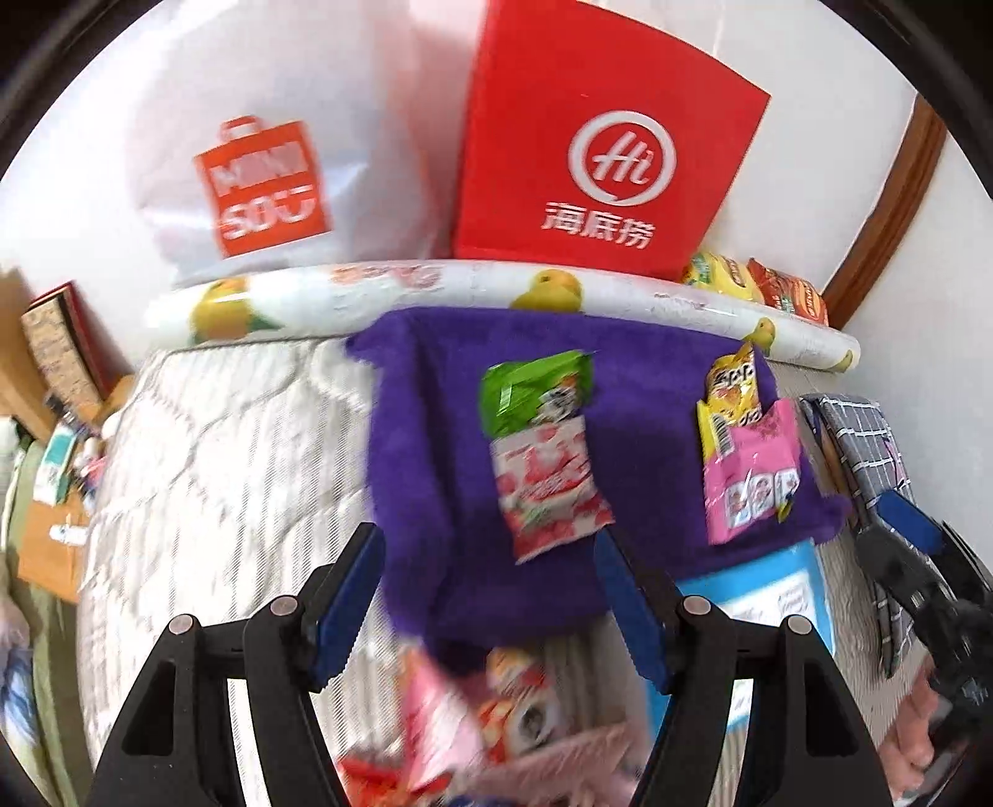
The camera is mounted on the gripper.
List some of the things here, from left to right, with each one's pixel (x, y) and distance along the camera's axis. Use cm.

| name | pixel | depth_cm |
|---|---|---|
| red paper bag | [263, 187] | 18.1 |
| white patterned roll | [335, 300] | 23.9 |
| purple cloth | [452, 580] | 16.9 |
| green snack bag | [515, 396] | 22.0 |
| red snack bag | [525, 714] | 12.4 |
| pink snack bag | [549, 498] | 20.9 |
| yellow snack bag | [712, 272] | 36.3 |
| yellow snack bag | [732, 396] | 26.5 |
| pink snack bag | [751, 472] | 21.7 |
| blue and white package | [774, 586] | 15.5 |
| red snack bag | [788, 293] | 40.8 |

